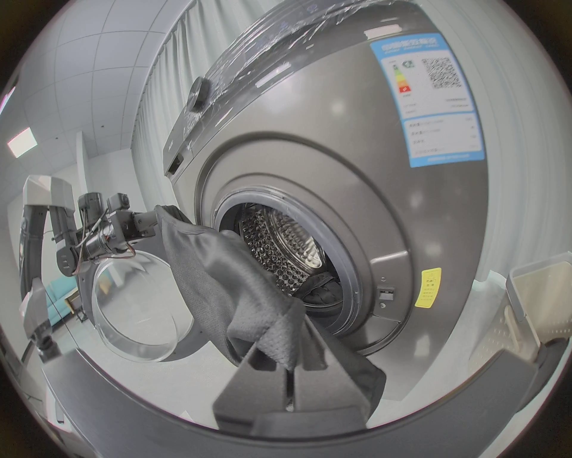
Q: Any idea how far the surface at 188,196 is from the surface at 399,217?
A: 39.9 centimeters
Q: Any idea how far the surface at 409,206 is from the surface at 364,161?
A: 5.4 centimeters
Q: Any idea how far the surface at 385,192 is from the surface at 165,267?
A: 45.0 centimeters
